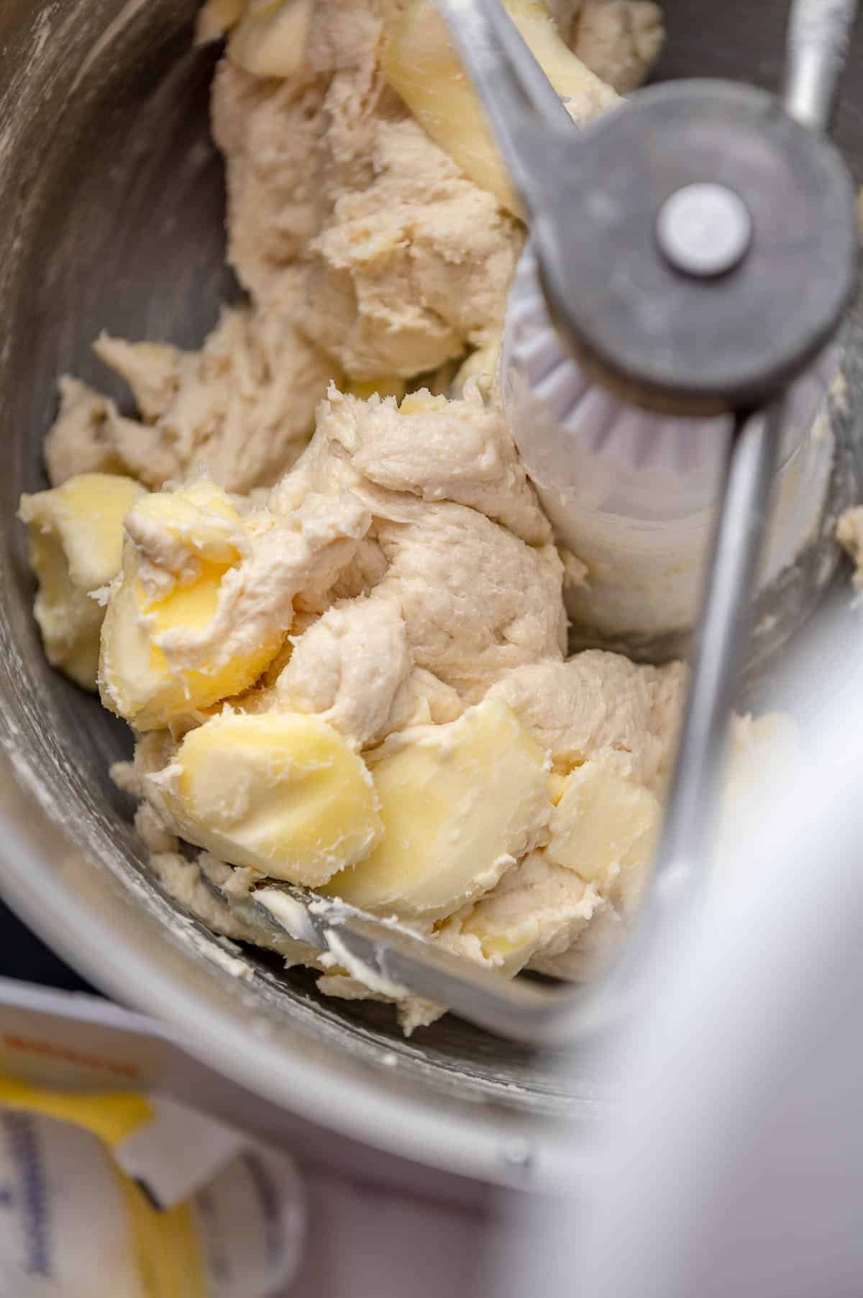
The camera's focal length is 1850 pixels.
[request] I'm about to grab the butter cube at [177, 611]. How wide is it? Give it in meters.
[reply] Approx. 0.046 meters
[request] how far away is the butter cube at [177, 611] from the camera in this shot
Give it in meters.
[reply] Approx. 0.350 meters
